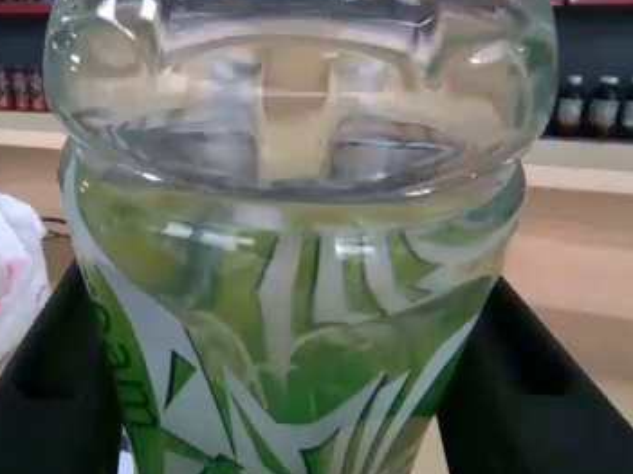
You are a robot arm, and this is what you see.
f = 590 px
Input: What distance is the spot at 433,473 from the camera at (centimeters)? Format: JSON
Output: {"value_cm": 42.6}
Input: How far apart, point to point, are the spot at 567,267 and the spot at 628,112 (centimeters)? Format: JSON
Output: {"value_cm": 134.4}
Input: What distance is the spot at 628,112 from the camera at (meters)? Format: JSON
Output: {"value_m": 1.803}
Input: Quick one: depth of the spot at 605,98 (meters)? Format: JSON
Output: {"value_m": 1.844}
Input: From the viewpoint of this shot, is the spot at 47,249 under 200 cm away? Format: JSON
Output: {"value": true}
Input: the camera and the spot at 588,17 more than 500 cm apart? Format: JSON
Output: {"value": false}
